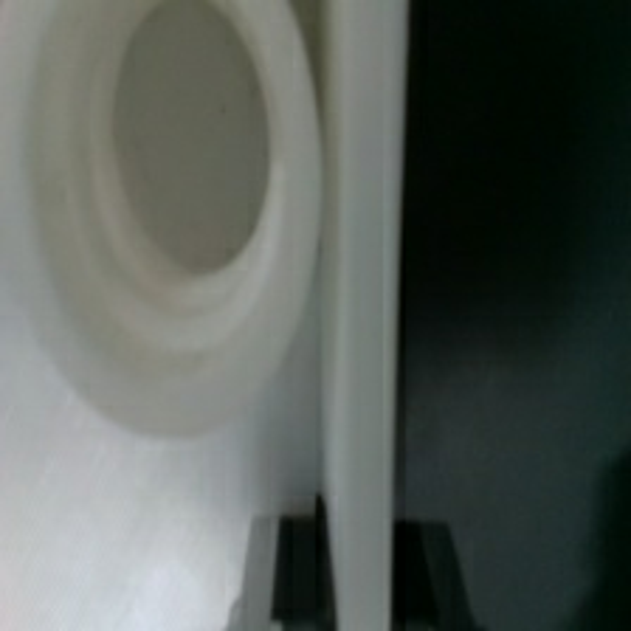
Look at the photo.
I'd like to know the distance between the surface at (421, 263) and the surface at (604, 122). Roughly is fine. 4 centimetres
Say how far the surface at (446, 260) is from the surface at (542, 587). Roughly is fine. Somewhere around 5 centimetres.
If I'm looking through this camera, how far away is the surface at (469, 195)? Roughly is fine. It's 8 centimetres away.
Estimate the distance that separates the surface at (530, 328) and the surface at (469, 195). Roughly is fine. Roughly 2 centimetres.
